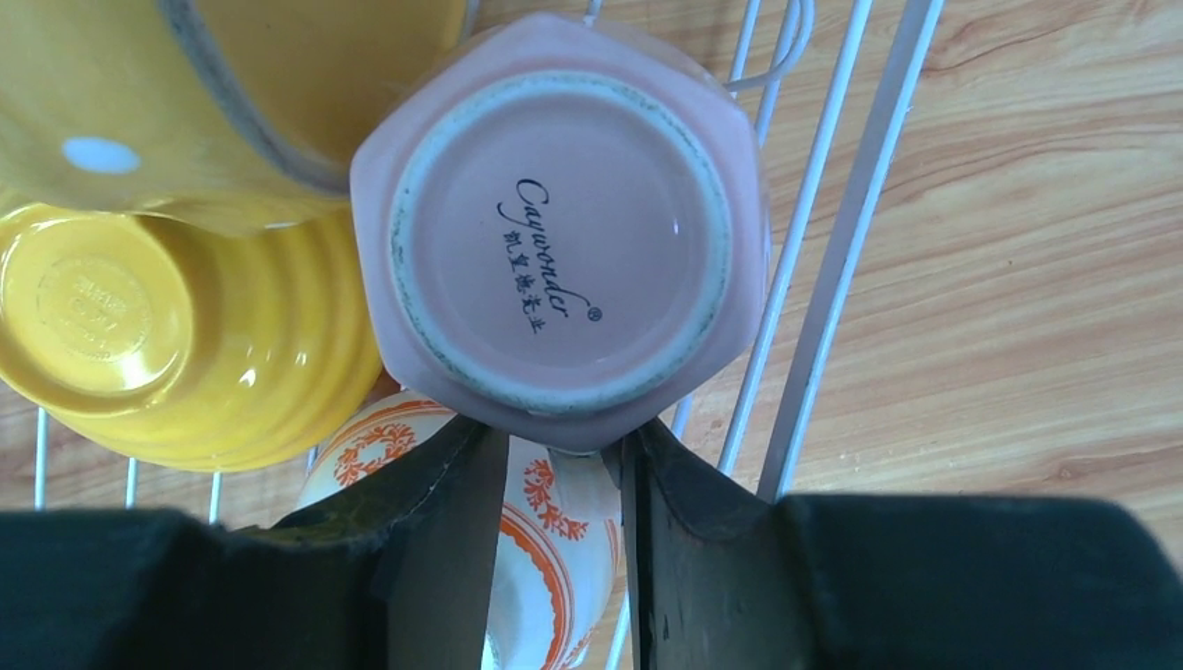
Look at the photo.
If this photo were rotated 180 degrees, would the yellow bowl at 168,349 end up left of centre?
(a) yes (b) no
b
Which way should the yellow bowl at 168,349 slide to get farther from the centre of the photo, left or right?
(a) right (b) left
b
